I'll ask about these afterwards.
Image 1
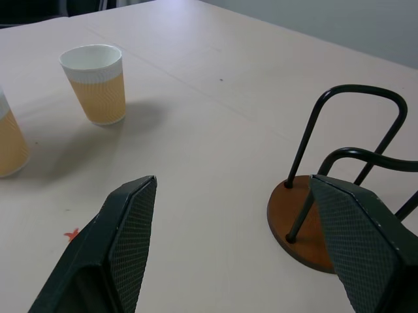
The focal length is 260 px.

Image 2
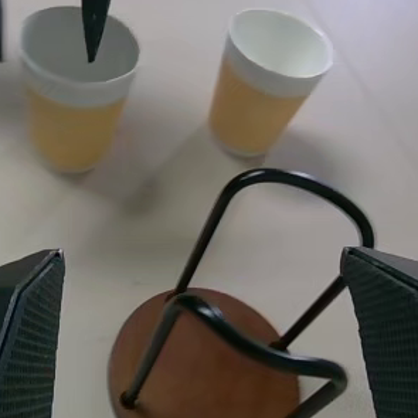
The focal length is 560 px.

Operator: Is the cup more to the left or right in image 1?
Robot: Left
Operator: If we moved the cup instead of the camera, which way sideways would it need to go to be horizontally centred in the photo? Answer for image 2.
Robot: Right
